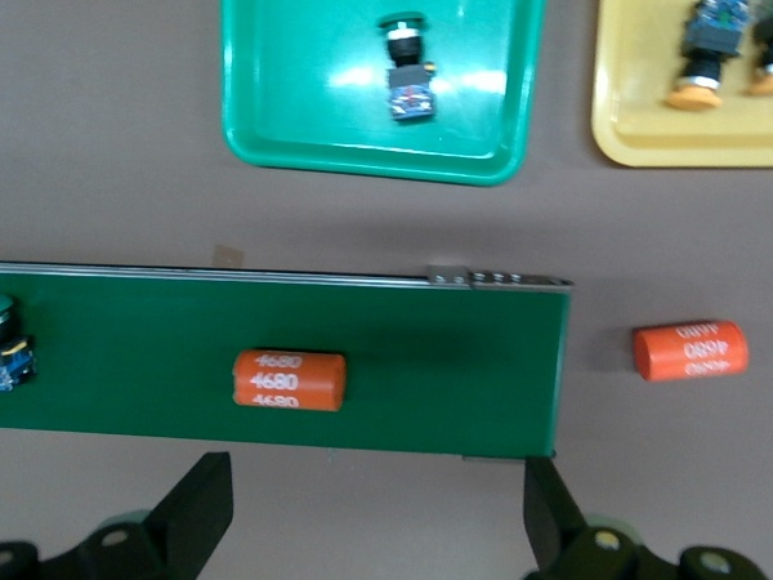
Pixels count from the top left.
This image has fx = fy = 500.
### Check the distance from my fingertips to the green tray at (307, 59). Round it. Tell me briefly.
My estimate: 37 centimetres.

